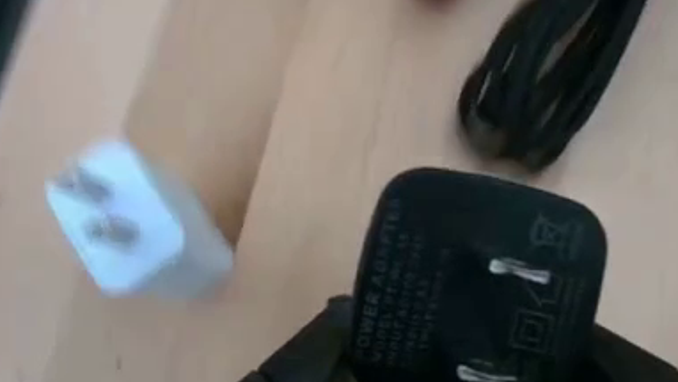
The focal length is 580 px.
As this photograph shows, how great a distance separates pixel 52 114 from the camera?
187mm

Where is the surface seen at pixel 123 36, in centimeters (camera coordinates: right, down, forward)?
(-6.8, -4.9, 19.1)

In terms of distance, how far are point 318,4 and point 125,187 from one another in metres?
0.088

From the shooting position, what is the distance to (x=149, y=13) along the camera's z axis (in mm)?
192

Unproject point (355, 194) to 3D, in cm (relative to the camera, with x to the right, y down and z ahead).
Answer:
(0.5, 0.1, 17.2)

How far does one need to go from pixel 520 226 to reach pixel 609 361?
0.070ft

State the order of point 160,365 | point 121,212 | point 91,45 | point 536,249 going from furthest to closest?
point 91,45, point 160,365, point 121,212, point 536,249

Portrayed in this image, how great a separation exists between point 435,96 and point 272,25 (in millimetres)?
57

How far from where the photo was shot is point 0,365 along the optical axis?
17.0 centimetres

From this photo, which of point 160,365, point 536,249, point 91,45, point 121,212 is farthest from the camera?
point 91,45

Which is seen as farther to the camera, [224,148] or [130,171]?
[224,148]

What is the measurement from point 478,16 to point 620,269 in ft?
0.293

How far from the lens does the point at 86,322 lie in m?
0.171

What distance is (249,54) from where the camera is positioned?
0.186 metres

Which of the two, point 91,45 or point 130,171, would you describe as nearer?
point 130,171

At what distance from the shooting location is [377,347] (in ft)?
0.258

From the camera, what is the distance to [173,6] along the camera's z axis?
19.2 cm

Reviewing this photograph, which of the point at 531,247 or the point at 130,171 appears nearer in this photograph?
the point at 531,247

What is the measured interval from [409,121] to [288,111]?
0.037 metres

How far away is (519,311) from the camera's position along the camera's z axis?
0.076 meters

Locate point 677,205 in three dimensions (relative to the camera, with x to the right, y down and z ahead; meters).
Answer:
(0.101, 0.004, 0.162)

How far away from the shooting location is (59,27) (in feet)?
0.636

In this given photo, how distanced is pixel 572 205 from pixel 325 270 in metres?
0.099
